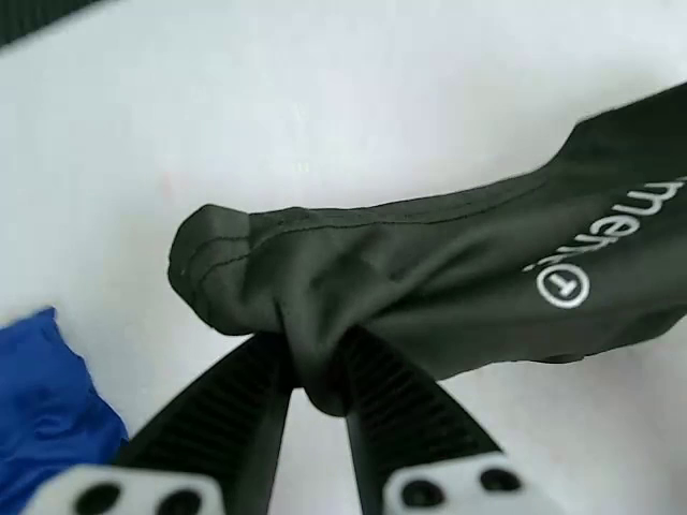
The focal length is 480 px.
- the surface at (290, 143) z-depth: 352 mm
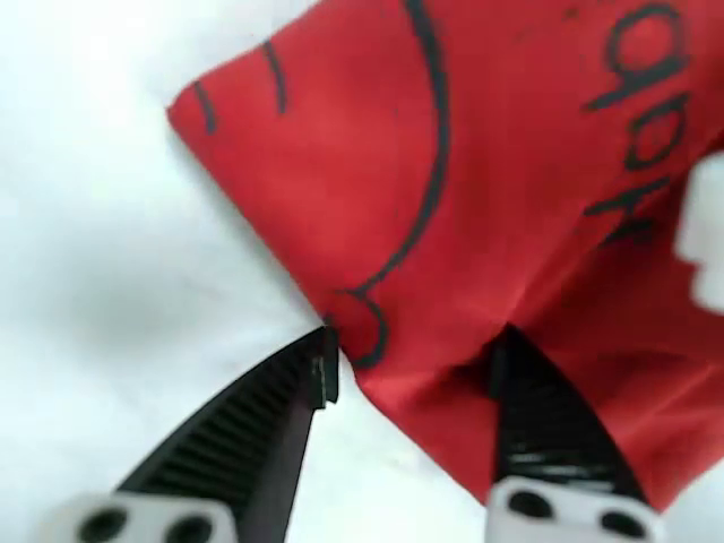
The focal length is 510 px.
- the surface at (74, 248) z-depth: 122 mm
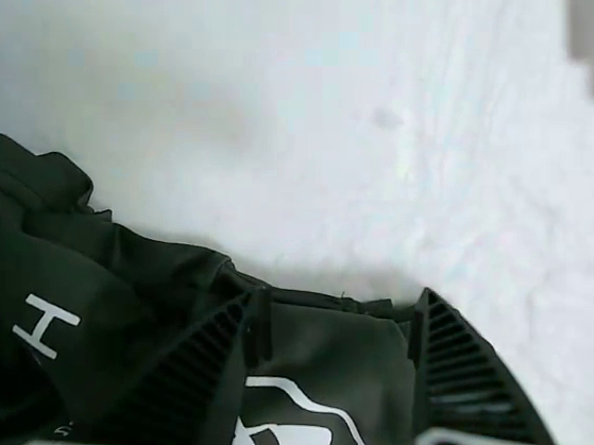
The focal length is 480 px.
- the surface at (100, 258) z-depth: 200 mm
